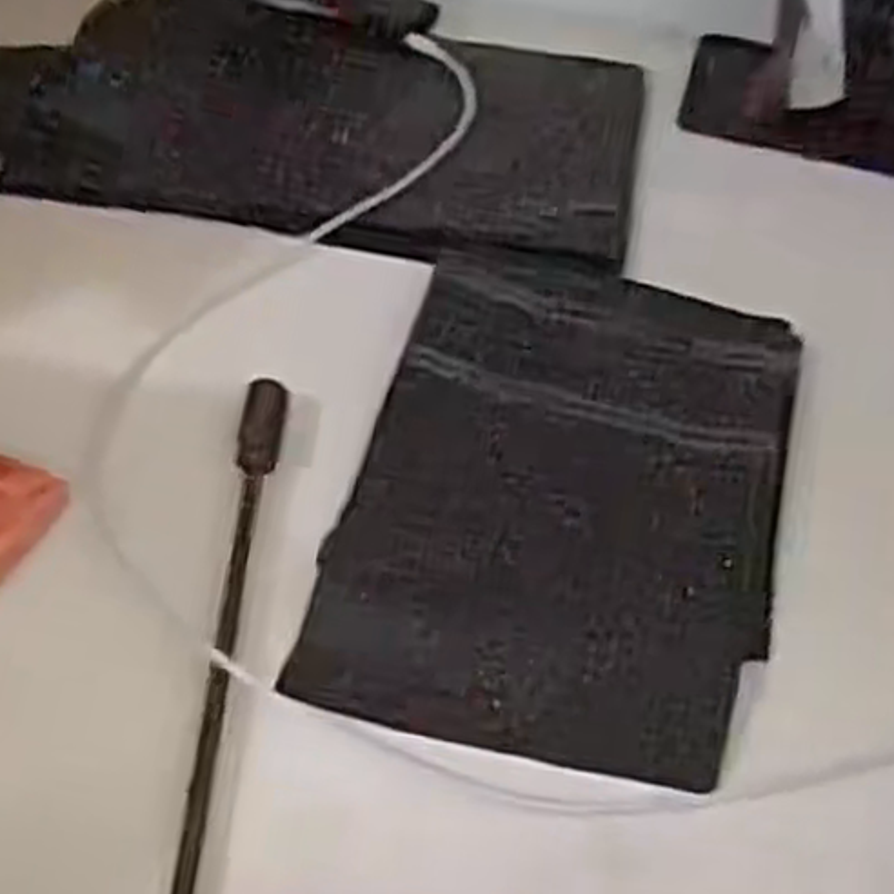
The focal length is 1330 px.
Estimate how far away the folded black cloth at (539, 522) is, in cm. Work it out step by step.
Edge pixels: (628, 279), (498, 755)
True size ≈ 24.4 cm
Apparent size = √((628 - 498)² + (755 - 279)²) = 493 px
Distance from the camera = focal length · true size / apparent size = 1330 · 24.4 / 493 = 65.8 cm
